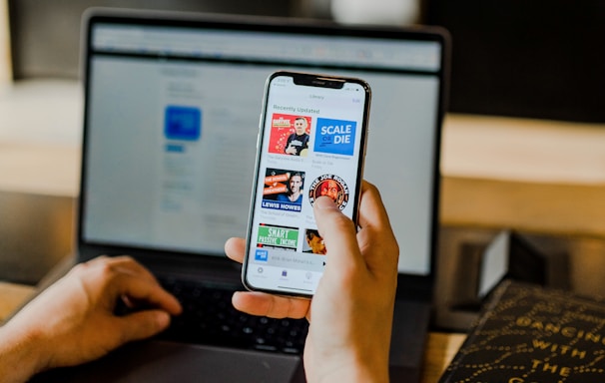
- nearer the camera, the laptop screen located at (x=215, y=125) or the smartphone located at (x=302, y=176): The smartphone.
- the surface at (x=366, y=283) depth value: 669 mm.
- the laptop screen located at (x=215, y=125)–the smartphone located at (x=302, y=176) distance: 233 mm.
- estimated 3D distance, the surface at (x=101, y=217) to the surface at (x=104, y=151): 58 mm.
- estimated depth of the surface at (x=104, y=151): 993 mm.
- true distance the surface at (x=198, y=296) to the surface at (x=366, y=283): 273 mm.
- the surface at (x=198, y=296) z distance from camera: 913 mm.
